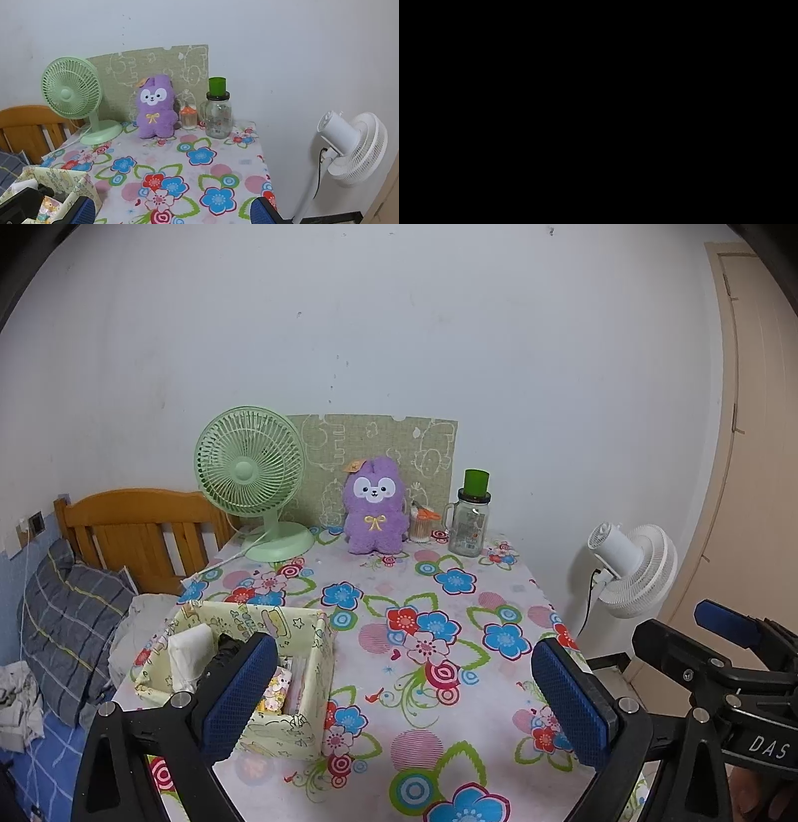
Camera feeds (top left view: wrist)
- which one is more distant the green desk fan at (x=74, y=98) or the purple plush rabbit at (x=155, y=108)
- The purple plush rabbit.
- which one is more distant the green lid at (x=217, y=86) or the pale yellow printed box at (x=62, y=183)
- The green lid.
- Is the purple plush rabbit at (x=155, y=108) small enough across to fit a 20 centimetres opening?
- Yep.
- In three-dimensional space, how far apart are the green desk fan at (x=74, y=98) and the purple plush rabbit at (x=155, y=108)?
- Approximately 26.2 centimetres.
